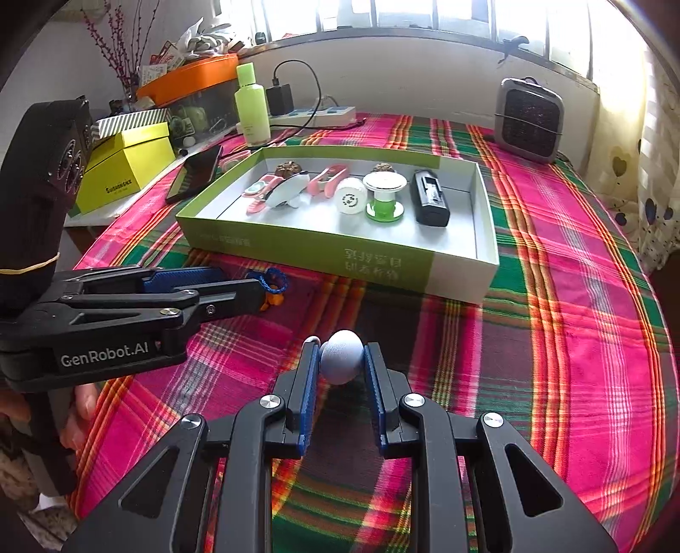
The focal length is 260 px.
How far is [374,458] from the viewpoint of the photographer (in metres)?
0.100

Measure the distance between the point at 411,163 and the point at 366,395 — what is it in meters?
0.215

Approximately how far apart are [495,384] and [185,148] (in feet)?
2.377

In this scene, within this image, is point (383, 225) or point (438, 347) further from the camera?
point (383, 225)

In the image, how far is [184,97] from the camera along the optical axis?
0.409m

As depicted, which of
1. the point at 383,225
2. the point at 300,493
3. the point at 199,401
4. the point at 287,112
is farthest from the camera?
the point at 287,112

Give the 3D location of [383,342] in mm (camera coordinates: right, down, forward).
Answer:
(25, 31, 141)

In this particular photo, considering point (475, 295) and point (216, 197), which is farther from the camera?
point (216, 197)

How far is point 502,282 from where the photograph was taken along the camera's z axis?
15.6 cm

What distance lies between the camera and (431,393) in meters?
0.118

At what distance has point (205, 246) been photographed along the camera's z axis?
202 millimetres

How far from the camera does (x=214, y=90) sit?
18.05 inches

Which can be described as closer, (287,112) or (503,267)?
(503,267)

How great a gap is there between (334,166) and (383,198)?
3.32 inches

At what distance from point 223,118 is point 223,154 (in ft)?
0.891

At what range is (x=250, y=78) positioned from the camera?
1.009ft

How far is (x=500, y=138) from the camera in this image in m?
0.311

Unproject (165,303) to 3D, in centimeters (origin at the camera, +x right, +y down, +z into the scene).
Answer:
(-7.0, 0.7, 8.9)

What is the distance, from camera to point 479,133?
1.261 feet

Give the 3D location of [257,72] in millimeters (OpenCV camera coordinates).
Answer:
(-218, -578, 508)

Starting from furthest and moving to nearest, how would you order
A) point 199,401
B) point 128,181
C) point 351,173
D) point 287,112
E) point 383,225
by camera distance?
point 287,112, point 128,181, point 351,173, point 383,225, point 199,401

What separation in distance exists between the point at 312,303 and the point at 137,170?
47.1cm
